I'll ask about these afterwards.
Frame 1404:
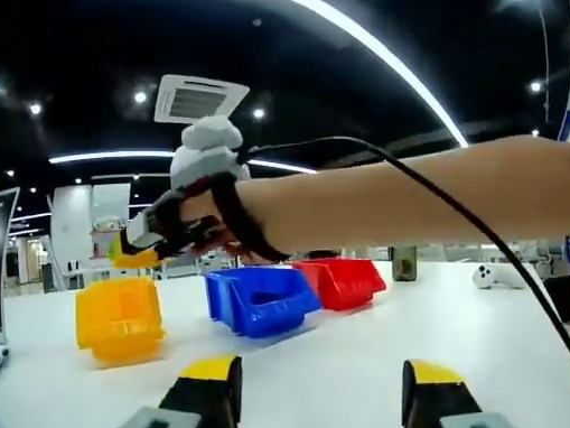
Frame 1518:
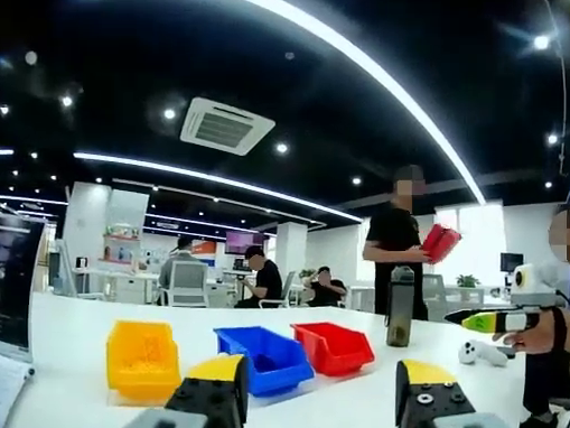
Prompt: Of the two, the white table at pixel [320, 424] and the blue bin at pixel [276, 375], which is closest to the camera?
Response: The white table

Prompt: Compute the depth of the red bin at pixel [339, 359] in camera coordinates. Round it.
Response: About 37 centimetres

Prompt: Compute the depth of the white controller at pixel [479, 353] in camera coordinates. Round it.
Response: About 33 centimetres

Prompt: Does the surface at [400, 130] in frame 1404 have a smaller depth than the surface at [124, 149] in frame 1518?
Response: No

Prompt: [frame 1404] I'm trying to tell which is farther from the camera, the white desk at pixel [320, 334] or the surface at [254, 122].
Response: The surface at [254, 122]

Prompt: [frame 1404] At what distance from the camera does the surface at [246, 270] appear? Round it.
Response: About 43 centimetres

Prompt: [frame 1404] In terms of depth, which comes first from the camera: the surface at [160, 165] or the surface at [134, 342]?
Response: The surface at [134, 342]

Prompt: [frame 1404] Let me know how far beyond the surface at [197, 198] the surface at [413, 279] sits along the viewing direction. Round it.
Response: About 35 centimetres

